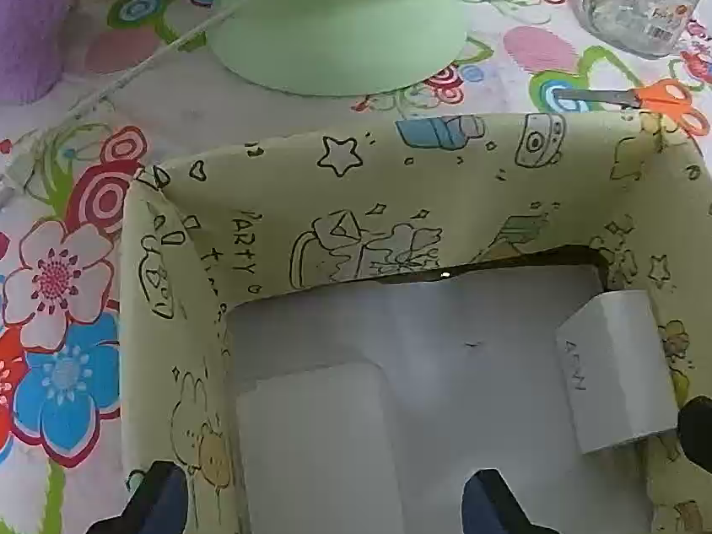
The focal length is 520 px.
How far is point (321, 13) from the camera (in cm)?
27.4
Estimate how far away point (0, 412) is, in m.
0.221
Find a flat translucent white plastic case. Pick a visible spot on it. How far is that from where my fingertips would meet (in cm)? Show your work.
Where the fingertips would meet: pixel (319, 472), depth ≈ 13.1 cm
Flat translucent white plastic case: pixel (320, 458), depth ≈ 17.0 cm
Ahead = object depth - fingertip depth = 17.0 - 13.1 = 3.9 cm
Right of the fingertips ≈ 0.0 cm
Down from the fingertips ≈ 0.6 cm
Distance = √(ahead² + right² + down²) = √(3.9² + 0.0² + 0.6²) = 3.9 cm
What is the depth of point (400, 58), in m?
0.276
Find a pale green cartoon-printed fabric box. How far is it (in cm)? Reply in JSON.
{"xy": [401, 146], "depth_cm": 14.7}
